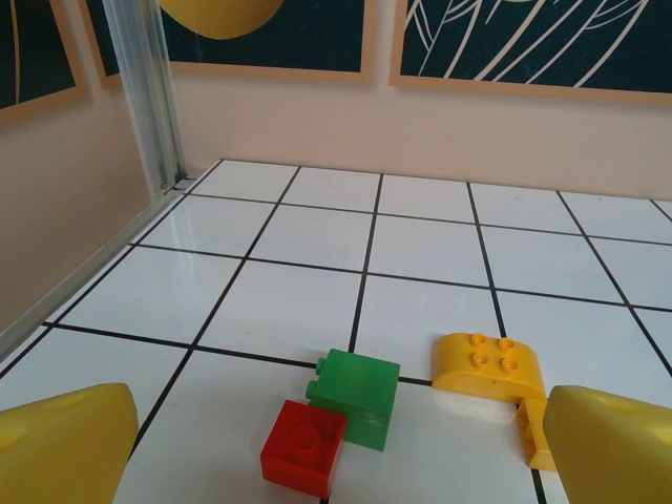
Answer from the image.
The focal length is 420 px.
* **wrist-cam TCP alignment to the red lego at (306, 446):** Left 14 mm; down 90 mm.
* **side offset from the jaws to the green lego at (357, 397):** Right 9 mm.
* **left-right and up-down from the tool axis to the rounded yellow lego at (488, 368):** Right 85 mm; down 88 mm.
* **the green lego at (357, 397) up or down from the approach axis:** Down.
